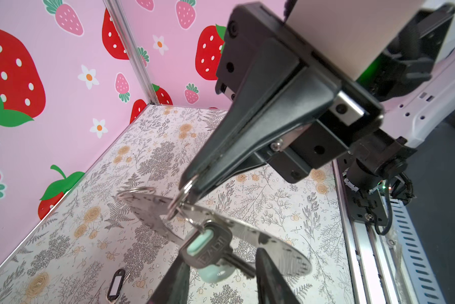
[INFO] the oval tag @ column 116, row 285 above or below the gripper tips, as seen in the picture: Below
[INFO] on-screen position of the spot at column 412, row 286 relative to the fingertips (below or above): Below
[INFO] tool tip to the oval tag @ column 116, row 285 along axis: 134 millimetres
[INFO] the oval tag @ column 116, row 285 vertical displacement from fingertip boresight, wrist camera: Down 266 millimetres
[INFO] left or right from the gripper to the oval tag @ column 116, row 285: Left
